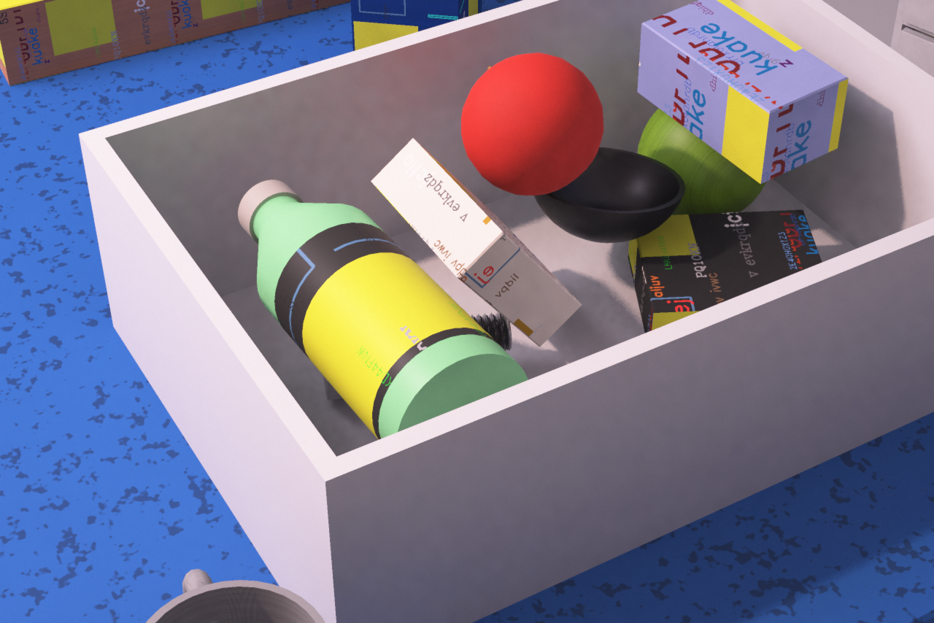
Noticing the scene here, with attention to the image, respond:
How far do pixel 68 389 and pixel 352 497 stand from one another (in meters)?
0.254

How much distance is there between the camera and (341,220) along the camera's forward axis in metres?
0.757

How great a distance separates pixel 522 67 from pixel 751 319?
0.184 m

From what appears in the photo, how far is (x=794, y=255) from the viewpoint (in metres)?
0.870

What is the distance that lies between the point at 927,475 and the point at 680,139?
0.219m

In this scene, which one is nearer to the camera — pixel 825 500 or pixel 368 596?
pixel 368 596

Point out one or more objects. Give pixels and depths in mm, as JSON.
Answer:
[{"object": "bowl", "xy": [616, 192], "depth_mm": 903}]

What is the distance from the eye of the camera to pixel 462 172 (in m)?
0.928

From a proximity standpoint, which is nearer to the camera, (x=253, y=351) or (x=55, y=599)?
(x=253, y=351)

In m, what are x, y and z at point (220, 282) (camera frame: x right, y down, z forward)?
(-0.128, -0.015, 0.885)

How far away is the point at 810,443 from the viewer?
30.97 inches

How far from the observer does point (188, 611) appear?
1.988 ft

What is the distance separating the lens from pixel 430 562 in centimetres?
69.0

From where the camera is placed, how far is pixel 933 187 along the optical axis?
33.39 inches

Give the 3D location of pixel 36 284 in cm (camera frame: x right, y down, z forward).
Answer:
(-22.8, -1.4, 90.3)

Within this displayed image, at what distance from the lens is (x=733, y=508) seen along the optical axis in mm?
780

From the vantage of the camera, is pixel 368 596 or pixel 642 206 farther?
pixel 642 206

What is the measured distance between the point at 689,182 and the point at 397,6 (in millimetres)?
224
